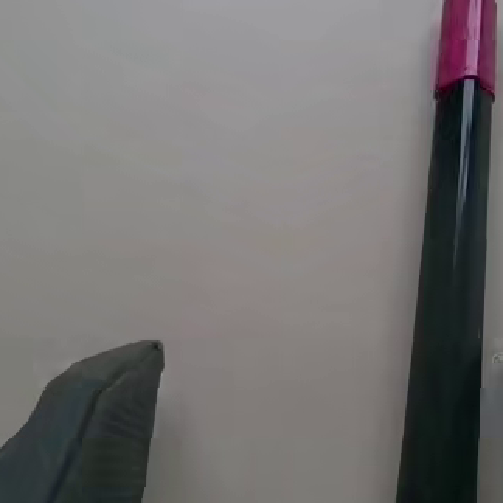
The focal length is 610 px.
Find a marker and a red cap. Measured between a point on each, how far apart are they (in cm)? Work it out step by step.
Marker: at (452, 297), depth ≈ 9.9 cm
Red cap: at (468, 28), depth ≈ 11.5 cm
Offset in the image plane ≈ 5.2 cm
Depth offset = 11.5 - 9.9 = 1.6 cm
Total distance = √(offset in the image plane² + depth offset²) = √(5.2² + 1.6²) = 5.4 cm
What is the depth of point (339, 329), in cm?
10.9
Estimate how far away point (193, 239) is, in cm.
11.7
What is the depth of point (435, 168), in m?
0.110
